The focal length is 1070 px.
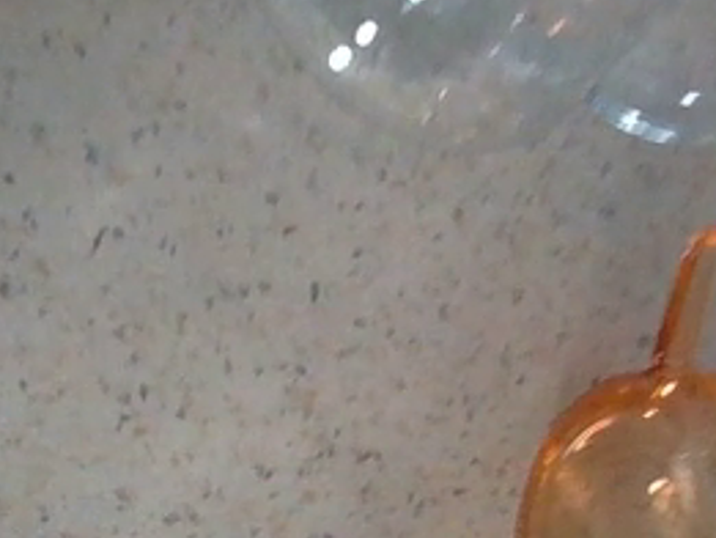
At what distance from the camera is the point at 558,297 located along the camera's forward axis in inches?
10.88

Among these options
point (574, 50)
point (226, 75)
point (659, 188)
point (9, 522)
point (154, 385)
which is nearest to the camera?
point (9, 522)

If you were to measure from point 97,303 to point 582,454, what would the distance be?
121 millimetres

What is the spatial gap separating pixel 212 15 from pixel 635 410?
0.133 meters

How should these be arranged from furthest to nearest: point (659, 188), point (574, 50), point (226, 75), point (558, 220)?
point (659, 188)
point (558, 220)
point (574, 50)
point (226, 75)

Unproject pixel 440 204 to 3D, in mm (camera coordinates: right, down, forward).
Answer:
(20, -15, 261)

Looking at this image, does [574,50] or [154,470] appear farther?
[574,50]

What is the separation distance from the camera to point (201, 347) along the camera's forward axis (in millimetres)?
218

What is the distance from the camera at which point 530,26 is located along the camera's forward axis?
0.780 ft

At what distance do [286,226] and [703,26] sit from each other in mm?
170

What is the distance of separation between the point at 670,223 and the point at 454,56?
0.087 meters

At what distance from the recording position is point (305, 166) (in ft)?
0.796

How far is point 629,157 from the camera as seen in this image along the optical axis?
11.96 inches

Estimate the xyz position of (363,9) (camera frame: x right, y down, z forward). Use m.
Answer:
(0.002, -0.060, 0.260)

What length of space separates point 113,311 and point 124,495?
35 mm

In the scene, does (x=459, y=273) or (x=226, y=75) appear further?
(x=459, y=273)

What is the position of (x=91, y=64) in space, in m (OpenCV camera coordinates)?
(-0.052, -0.040, 0.221)

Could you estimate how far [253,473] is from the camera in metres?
0.217

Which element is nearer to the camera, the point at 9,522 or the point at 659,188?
the point at 9,522

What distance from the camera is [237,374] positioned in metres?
0.221

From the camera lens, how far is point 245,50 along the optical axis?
9.50 inches

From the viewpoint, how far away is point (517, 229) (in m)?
0.274

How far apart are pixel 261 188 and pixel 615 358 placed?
0.359ft
